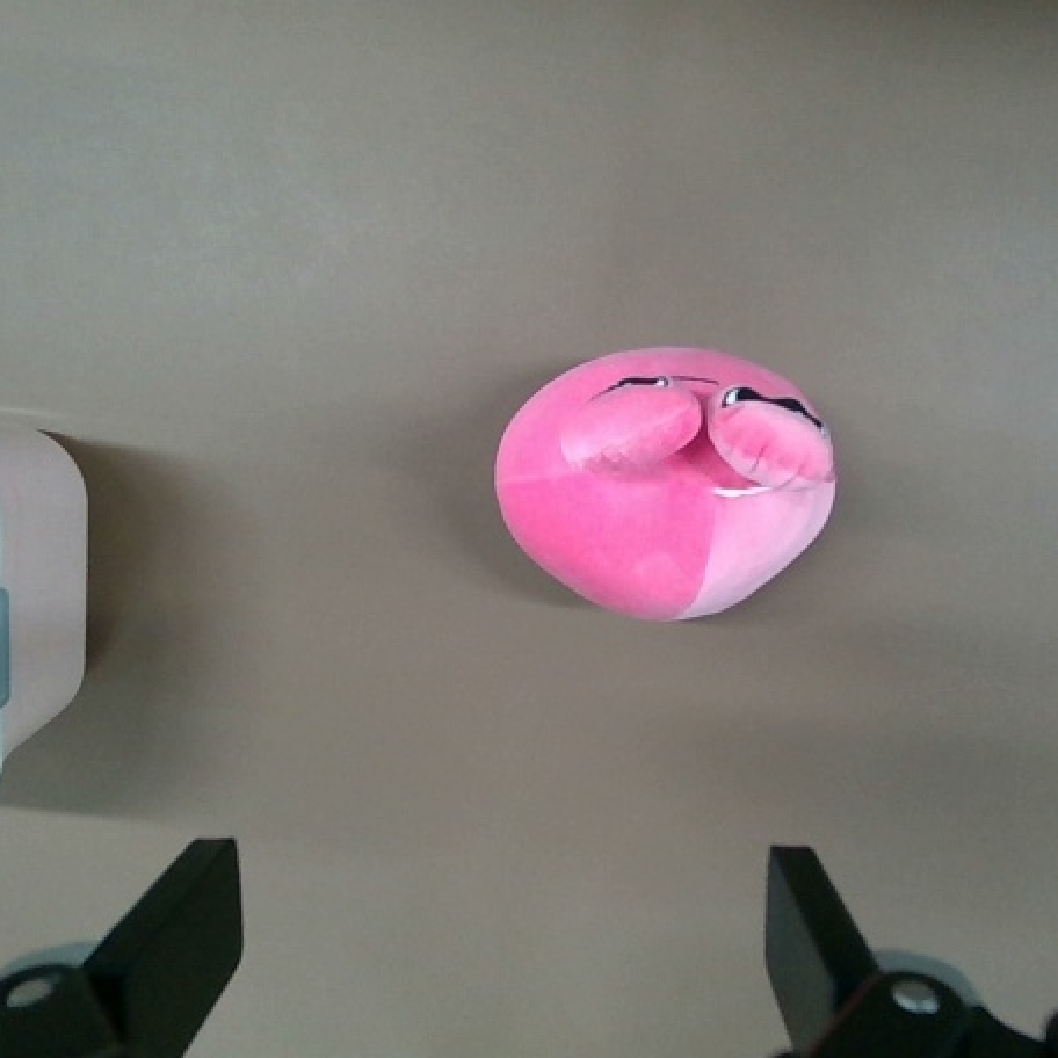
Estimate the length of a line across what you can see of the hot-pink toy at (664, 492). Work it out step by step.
Physical size ≈ 13.5 cm
Edge pixels: (664, 349), (664, 618)
Size in the image = 618 - 349 = 269 px
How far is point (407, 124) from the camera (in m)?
0.53
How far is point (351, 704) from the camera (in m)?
0.59
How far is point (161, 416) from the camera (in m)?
0.56
